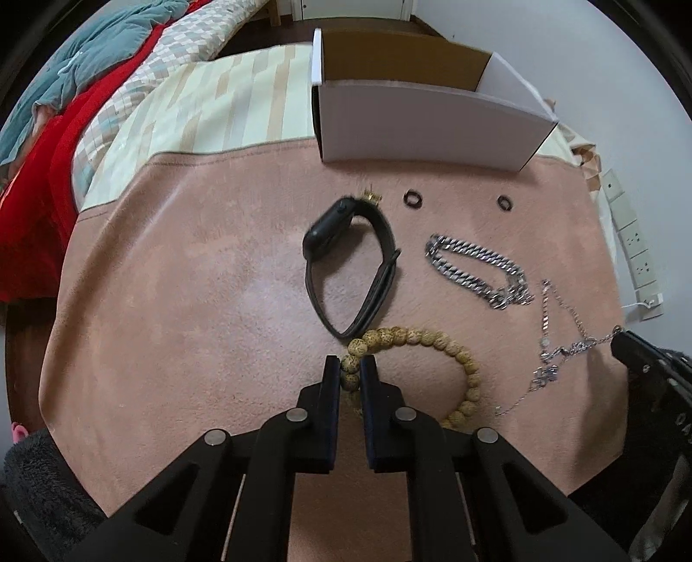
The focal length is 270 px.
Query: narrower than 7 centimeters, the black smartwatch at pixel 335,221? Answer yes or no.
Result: yes
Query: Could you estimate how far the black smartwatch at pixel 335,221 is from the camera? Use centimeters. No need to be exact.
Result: about 13 centimeters
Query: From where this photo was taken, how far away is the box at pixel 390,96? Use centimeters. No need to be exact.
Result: about 12 centimeters
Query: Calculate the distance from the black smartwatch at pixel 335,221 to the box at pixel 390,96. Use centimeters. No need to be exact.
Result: about 9 centimeters
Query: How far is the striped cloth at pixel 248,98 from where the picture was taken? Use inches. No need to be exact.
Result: about 8 inches
